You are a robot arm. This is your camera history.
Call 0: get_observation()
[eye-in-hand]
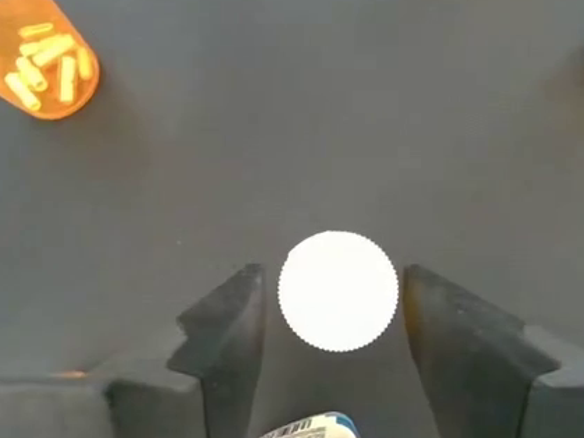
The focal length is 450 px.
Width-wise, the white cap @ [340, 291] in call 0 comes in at 3 cm.
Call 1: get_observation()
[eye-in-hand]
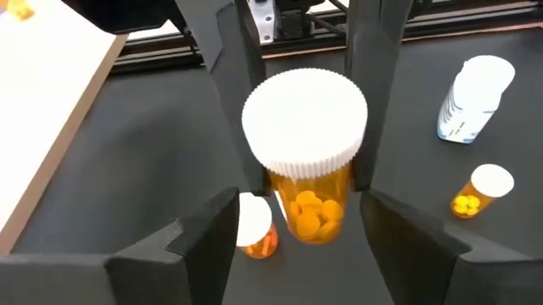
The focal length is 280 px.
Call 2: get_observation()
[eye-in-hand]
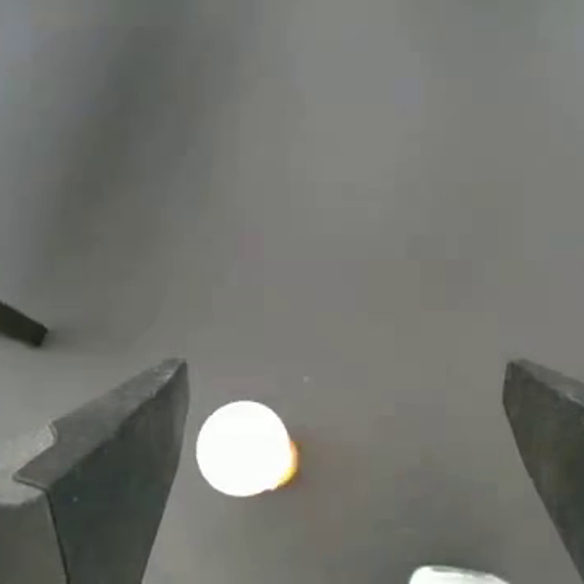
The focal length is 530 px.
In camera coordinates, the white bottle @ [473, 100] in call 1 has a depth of 26 cm.
